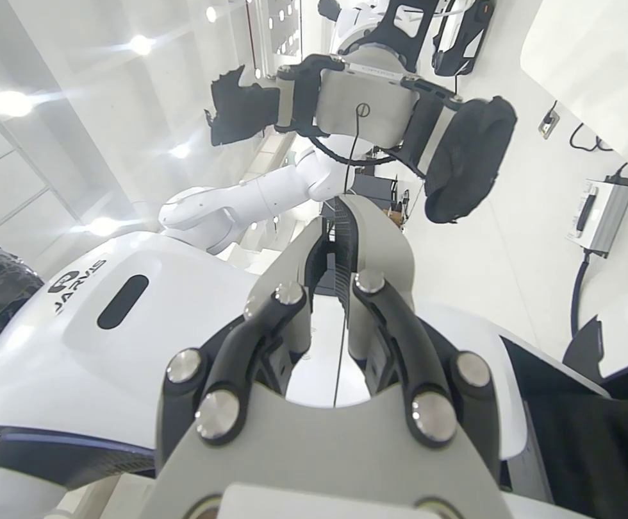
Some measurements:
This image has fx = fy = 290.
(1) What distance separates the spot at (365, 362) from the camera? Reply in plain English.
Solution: Approximately 10 centimetres.
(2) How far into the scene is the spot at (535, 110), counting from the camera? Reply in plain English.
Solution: Its depth is about 140 centimetres.
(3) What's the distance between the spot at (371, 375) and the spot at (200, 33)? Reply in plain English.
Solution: Looks like 667 centimetres.
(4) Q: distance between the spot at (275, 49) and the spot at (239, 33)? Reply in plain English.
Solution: ~96 centimetres
